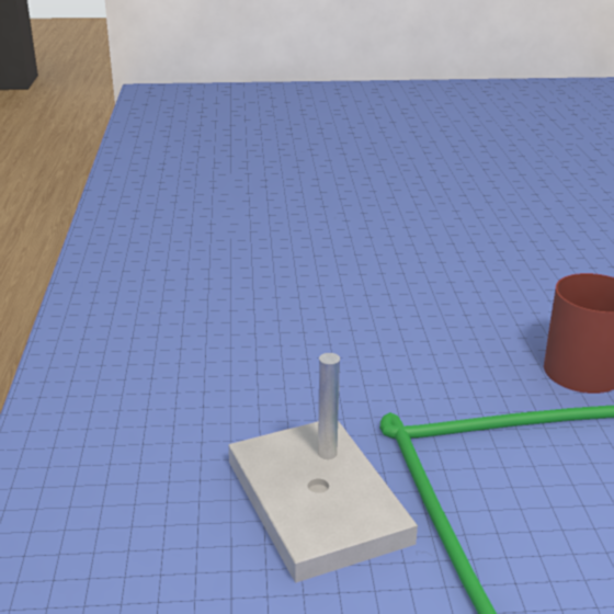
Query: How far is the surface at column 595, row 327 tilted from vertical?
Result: 0 deg
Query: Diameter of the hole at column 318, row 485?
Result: 0.010 m
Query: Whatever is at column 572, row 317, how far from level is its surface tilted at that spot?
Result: 90 deg
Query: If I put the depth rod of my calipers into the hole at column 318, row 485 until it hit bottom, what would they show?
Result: 0.004 m
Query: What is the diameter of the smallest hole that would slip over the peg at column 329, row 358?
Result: 0.009 m
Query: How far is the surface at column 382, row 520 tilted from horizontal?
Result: 0 deg
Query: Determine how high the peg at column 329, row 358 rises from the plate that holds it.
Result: 0.054 m
